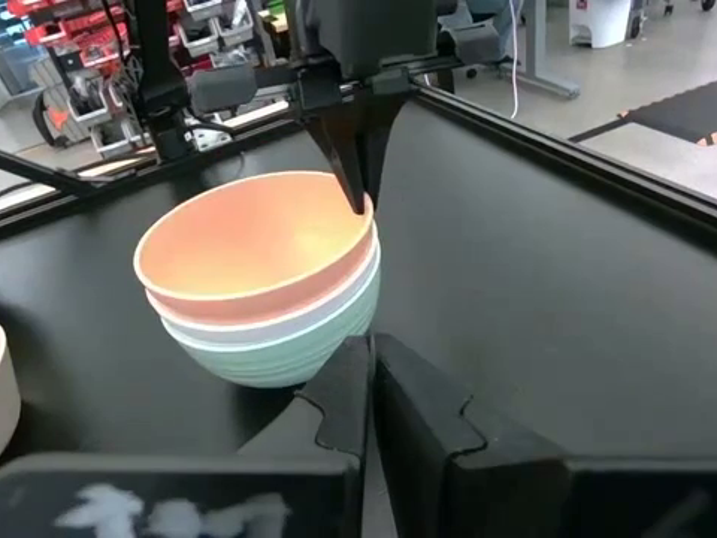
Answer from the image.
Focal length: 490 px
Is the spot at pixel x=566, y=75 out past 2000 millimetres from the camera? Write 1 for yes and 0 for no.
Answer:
1
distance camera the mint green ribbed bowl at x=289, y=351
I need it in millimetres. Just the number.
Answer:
263
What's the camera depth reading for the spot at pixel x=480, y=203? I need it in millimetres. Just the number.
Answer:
455
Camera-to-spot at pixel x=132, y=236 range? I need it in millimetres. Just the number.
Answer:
551
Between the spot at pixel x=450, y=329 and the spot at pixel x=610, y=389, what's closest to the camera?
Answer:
spot at pixel x=610, y=389
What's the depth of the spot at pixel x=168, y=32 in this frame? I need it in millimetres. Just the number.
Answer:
583
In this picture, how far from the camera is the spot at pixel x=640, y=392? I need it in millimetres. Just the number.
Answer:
275
